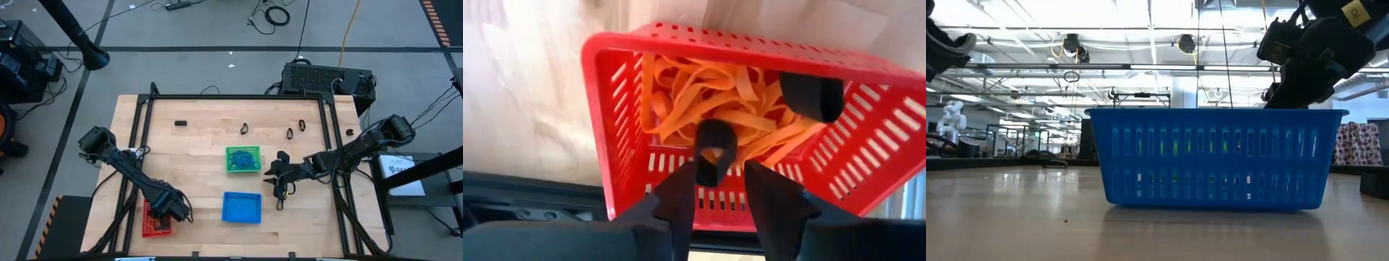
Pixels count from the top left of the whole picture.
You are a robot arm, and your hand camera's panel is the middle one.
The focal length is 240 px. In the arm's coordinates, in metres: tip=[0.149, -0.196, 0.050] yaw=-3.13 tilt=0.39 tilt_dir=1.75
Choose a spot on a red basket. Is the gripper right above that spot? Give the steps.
Red basket: pixel (868, 157)
Where the gripper would land: (712, 143)
Gap right in the image ≈ 0.091 m
Gap up in the image ≈ -0.014 m
Image right, in the arm's axes = (cos(yaw), sin(yaw)) = (cos(-3.13), sin(-3.13)) = (-1.000, -0.012)
Image up, in the arm's axes = (-sin(yaw), cos(yaw)) = (0.012, -1.000)
Move = gap right * image right + gap up * image up = 0.091 * (-1.000, -0.012) + (-0.014) * (0.012, -1.000) = (-0.091, 0.013) m
New position = tip + move = (0.149, -0.196) + (-0.091, 0.013) = (0.058, -0.183) m
Length of the move = sqrt((-0.091)^2 + 0.013^2) = 0.092 m
Lined up (within 0.02 m)? 0.092 >= 0.02, so no
